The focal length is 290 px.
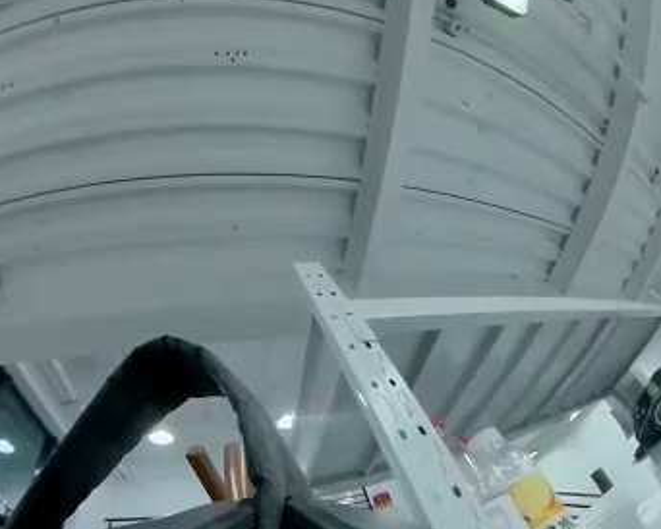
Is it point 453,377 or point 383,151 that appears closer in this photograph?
point 453,377

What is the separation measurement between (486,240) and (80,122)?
2.252 m

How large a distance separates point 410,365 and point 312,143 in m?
1.101

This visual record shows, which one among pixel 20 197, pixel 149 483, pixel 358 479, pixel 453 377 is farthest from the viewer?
pixel 149 483

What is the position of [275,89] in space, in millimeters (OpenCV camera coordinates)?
(-202, -737, 1182)

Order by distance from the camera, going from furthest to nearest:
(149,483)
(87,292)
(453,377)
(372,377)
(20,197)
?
(149,483)
(87,292)
(20,197)
(453,377)
(372,377)

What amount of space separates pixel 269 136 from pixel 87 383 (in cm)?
380.5

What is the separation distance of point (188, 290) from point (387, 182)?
992 millimetres

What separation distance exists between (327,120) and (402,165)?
0.377 metres

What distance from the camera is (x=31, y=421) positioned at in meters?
2.532

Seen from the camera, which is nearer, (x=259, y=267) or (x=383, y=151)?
(x=383, y=151)

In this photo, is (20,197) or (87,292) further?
(87,292)

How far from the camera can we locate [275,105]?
120.7 cm

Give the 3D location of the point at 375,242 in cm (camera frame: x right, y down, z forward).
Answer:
(21.7, -10.9, 144.9)

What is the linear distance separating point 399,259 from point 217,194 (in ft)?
3.404

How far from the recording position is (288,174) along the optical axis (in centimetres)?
134.1

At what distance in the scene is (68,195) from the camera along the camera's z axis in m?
0.976

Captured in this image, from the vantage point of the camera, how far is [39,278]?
100.1 cm

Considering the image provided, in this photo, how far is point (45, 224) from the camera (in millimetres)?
960

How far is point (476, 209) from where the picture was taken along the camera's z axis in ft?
5.854

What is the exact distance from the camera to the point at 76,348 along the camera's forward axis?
3.106ft

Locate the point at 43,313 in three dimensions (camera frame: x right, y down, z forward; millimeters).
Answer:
(-1191, 132, 867)

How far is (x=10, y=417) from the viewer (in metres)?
2.213
